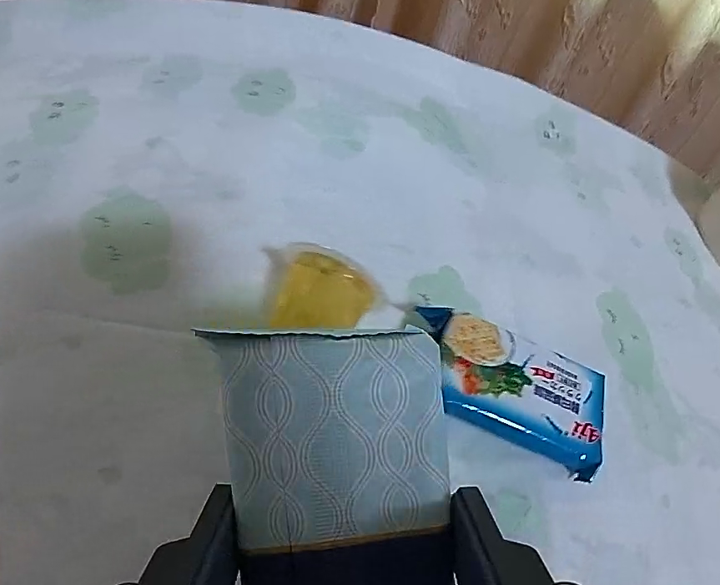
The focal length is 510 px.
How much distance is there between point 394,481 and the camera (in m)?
0.107

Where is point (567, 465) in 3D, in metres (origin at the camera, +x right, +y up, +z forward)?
(0.089, -0.071, 0.196)

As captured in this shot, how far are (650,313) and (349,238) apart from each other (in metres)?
0.200

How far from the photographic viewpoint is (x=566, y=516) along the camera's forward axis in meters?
0.187

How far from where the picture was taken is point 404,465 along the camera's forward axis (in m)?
0.109

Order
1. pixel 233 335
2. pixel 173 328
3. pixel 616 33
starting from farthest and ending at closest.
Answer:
pixel 616 33 > pixel 173 328 > pixel 233 335

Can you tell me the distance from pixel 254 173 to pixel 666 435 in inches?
10.36

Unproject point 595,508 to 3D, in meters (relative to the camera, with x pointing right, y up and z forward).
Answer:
(0.104, -0.091, 0.193)

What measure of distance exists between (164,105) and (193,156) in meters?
0.061

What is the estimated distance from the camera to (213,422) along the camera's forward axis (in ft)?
0.574

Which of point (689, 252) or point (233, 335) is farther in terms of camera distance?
point (689, 252)

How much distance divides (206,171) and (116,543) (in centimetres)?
19.1

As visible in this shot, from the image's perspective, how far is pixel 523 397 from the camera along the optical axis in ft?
0.641

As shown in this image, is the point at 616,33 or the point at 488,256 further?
the point at 616,33

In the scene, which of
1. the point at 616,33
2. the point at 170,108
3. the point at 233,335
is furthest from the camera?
the point at 616,33

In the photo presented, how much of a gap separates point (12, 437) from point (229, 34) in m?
0.319

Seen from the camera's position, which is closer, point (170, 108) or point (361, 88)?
point (170, 108)

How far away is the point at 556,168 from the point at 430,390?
0.314m

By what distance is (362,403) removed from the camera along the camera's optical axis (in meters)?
0.112

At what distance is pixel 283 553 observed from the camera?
0.099 metres

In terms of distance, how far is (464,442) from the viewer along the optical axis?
0.198 metres

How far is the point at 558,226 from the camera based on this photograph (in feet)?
1.052

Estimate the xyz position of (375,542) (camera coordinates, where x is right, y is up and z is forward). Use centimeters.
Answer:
(0.4, -5.4, 10.2)
